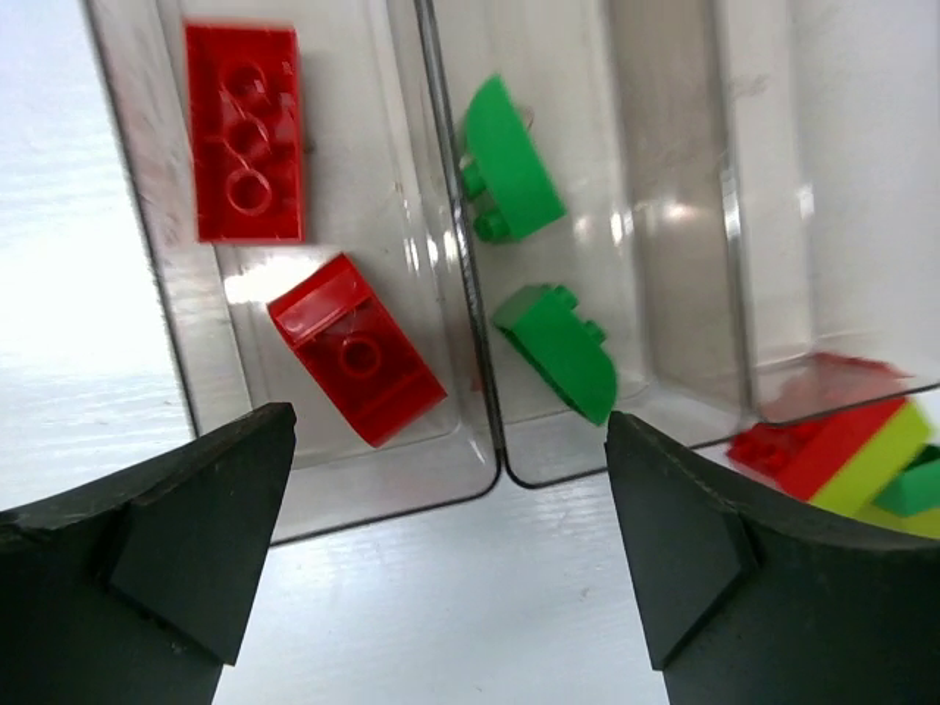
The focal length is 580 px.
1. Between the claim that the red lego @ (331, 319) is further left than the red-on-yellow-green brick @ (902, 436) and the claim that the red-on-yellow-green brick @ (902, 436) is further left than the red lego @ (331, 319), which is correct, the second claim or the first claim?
The first claim.
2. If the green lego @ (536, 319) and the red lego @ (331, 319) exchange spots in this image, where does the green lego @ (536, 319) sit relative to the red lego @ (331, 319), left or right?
Left.
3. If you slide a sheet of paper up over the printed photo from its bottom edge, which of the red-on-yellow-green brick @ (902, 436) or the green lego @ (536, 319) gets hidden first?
The red-on-yellow-green brick.
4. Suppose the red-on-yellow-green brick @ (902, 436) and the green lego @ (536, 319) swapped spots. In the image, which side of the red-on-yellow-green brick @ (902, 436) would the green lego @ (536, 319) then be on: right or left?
Right.
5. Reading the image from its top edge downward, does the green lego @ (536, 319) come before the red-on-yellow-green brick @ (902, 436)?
Yes.
